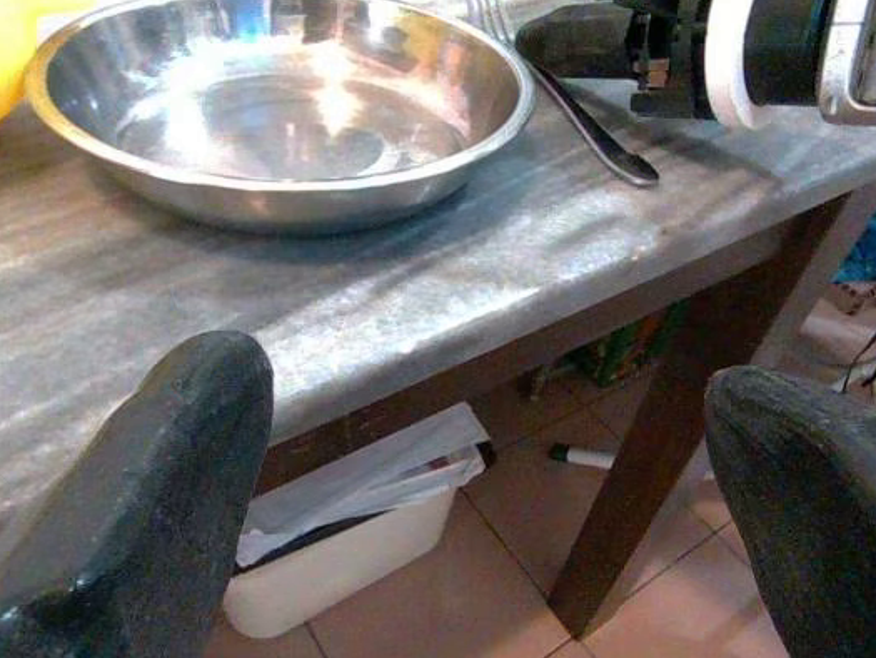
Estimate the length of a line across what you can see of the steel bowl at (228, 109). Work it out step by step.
Real span ≈ 15.2 cm
Edges: (35, 109), (531, 109)
Span in pixels = 531 − 35 = 496 px
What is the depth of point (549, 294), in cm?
21.4
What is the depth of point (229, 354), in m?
0.09
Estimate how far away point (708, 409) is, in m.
0.10
